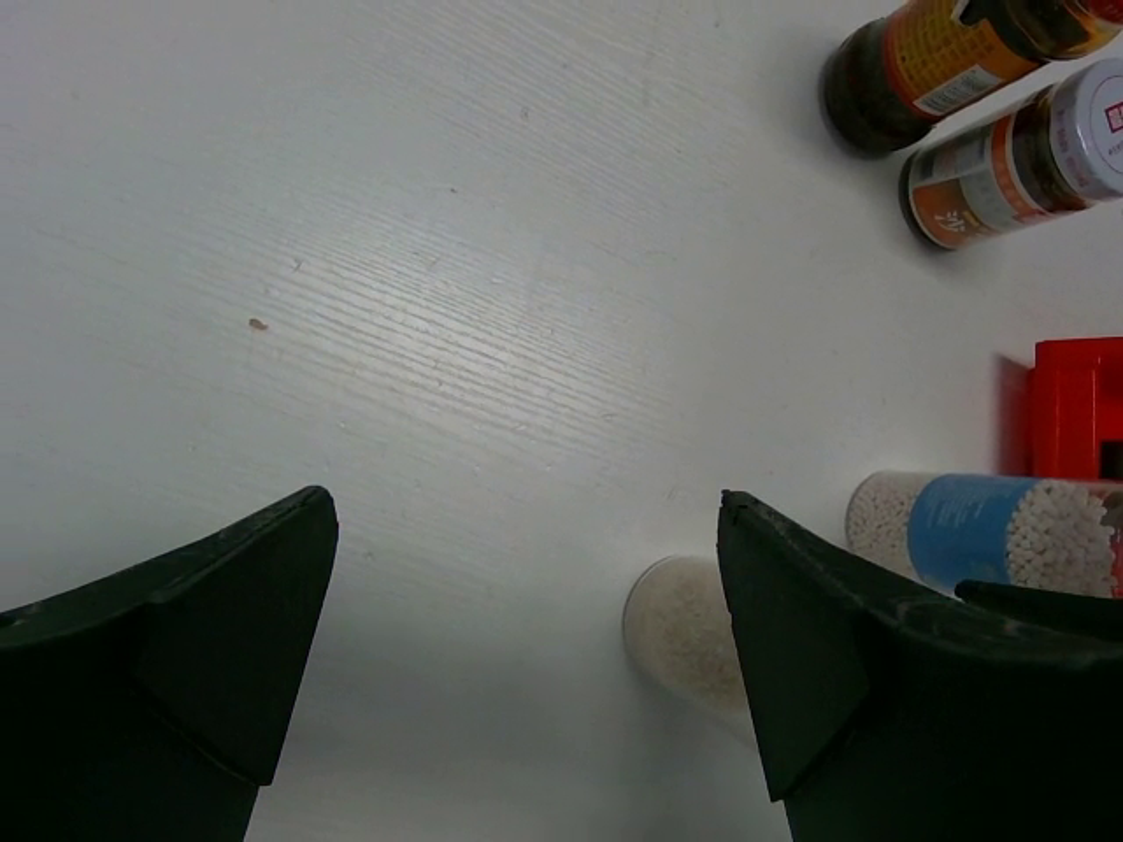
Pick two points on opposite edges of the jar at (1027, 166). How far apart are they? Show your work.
Actual span ≈ 5.6 cm
Opposite edges: (1001, 114), (1053, 218)
Span in the image = √((1053 - 1001)² + (218 - 114)²) = 116 px
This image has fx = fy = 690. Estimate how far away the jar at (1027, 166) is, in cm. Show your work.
Distance from the camera = focal length · actual span / span in the image = 690 · 5.6 / 116 = 33.3 cm
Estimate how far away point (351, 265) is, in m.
0.29
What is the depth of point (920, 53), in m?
0.31
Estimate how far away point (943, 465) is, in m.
0.39
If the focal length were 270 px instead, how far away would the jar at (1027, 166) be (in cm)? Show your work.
Distance from the camera = focal length · actual span / span in the image = 270 · 5.6 / 116 = 13.0 cm
